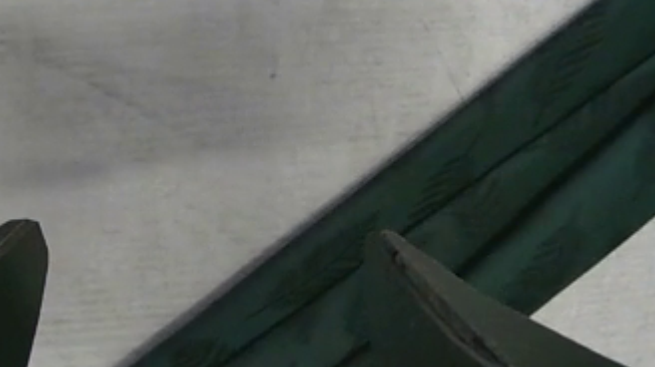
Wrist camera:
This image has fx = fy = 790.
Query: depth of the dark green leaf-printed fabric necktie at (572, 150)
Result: 0.219 m.
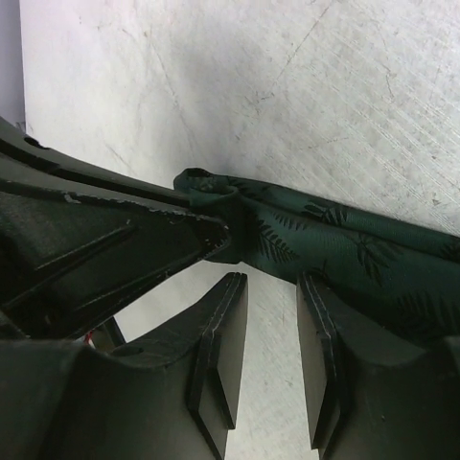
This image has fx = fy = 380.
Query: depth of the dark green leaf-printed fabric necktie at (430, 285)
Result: 0.111 m.
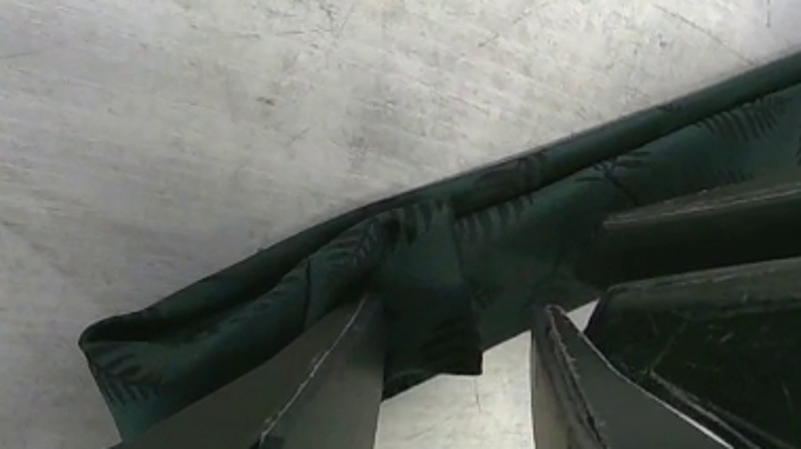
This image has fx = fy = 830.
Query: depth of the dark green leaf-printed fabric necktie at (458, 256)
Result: 0.164 m.
